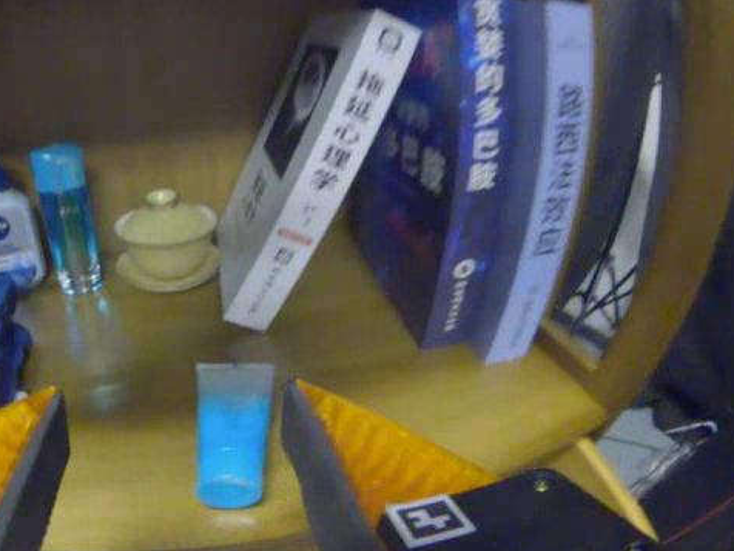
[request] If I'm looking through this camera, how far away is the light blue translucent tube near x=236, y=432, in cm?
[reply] 23.0 centimeters
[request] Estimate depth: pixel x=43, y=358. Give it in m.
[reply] 0.289 meters
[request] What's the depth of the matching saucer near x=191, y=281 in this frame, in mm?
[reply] 371 millimeters
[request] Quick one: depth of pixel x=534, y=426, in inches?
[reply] 11.2 inches
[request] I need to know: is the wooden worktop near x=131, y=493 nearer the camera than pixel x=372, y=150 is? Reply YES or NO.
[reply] YES
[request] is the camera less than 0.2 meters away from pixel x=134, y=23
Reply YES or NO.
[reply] NO
